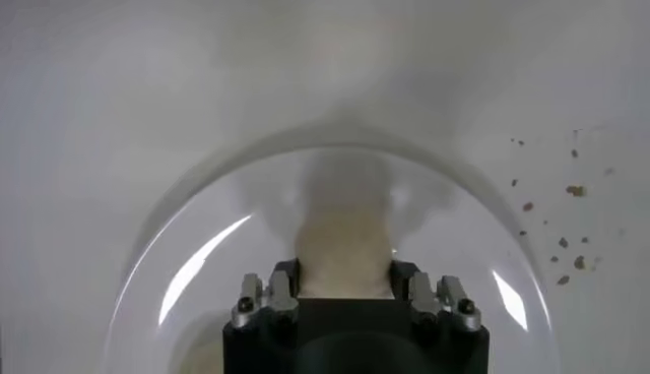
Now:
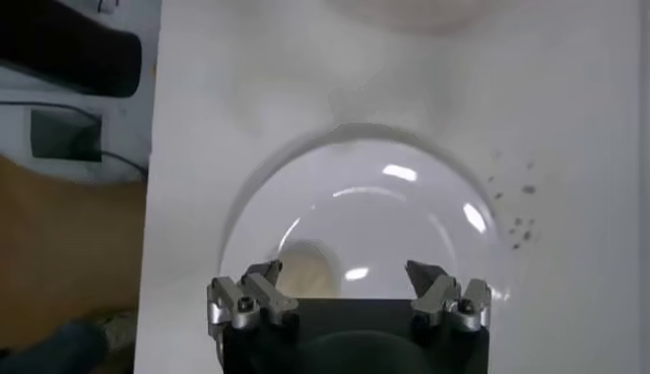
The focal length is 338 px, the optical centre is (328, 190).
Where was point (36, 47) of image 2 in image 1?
out of view
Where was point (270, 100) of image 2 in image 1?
[165, 103]
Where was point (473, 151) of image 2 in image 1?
[484, 143]
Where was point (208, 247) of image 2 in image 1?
[99, 331]
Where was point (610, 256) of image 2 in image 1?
out of view
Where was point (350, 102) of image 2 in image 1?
[286, 91]
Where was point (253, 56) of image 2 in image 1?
[132, 41]
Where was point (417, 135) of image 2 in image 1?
[395, 129]
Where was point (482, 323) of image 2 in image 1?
on the gripper
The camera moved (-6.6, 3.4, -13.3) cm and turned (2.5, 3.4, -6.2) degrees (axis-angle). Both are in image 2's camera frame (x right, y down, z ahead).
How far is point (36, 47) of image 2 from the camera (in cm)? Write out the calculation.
Same point in image 1: out of view, so can't triangulate
Estimated depth ≈ 66.8 cm
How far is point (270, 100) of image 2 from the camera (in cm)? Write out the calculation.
Same point in image 1: (165, 103)
Lens distortion: small
Without the rotation = (165, 103) rotated by (-2.5, -3.4, 6.2) degrees = (152, 98)
Parallax in x = 152 - 270 = -118 px
Pixels from centre = 152 - 328 = -176 px
Depth = (focal length · move right - pixels from centre · move ahead) / parallax = (338 · (-6.6) - (-176) · (-13.3)) / (-118) = (-2230.8 - 2340.8) / (-118) = -4571.6 / (-118) = 38.7 cm
